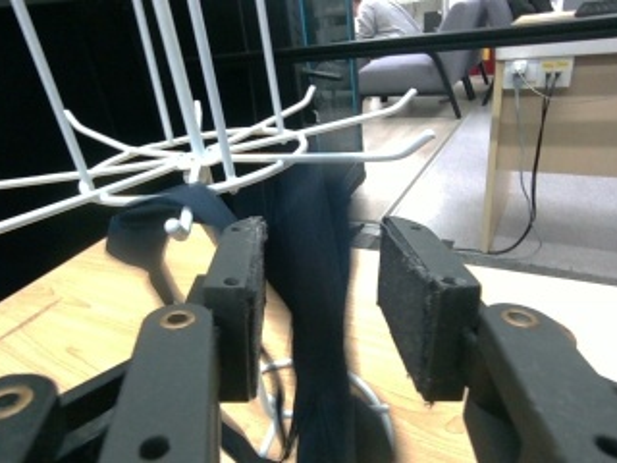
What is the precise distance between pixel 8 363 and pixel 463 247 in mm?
1555

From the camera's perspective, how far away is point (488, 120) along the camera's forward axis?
9.728ft

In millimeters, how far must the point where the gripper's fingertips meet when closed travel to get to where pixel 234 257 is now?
35

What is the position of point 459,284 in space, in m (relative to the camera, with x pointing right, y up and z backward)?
(0.026, -0.009, -0.075)

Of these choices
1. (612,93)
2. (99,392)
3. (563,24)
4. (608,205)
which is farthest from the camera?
(608,205)

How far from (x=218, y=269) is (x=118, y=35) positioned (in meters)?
1.43

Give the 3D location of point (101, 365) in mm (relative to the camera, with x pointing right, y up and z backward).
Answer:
(-185, -120, -365)

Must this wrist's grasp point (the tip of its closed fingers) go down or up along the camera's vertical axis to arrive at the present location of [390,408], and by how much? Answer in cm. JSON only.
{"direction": "down", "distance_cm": 11.6}

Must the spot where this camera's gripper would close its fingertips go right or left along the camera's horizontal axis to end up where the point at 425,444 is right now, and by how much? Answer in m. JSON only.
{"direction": "right", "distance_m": 0.070}

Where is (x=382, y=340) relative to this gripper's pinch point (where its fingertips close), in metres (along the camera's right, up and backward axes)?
(0.057, -0.084, -0.238)

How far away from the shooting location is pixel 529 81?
1.24 metres

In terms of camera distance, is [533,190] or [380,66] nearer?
[533,190]

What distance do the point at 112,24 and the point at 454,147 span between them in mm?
2044

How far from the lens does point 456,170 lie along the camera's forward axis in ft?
7.58

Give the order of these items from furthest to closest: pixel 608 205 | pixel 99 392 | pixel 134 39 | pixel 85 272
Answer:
pixel 608 205, pixel 134 39, pixel 85 272, pixel 99 392

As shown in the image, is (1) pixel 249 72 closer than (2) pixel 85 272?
No

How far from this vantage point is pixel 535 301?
1.207ft

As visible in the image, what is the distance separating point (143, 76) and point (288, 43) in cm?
48.3

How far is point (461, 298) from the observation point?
0.07 meters

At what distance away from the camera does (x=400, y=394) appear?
303 millimetres

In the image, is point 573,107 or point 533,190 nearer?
point 573,107

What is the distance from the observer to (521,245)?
5.332 ft

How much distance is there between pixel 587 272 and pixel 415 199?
814mm

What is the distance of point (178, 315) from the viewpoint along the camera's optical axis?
6.8 centimetres

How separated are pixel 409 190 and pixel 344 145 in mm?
457

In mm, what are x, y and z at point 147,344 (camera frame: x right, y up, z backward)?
(-24, -17, -61)

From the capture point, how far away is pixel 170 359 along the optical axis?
58 millimetres
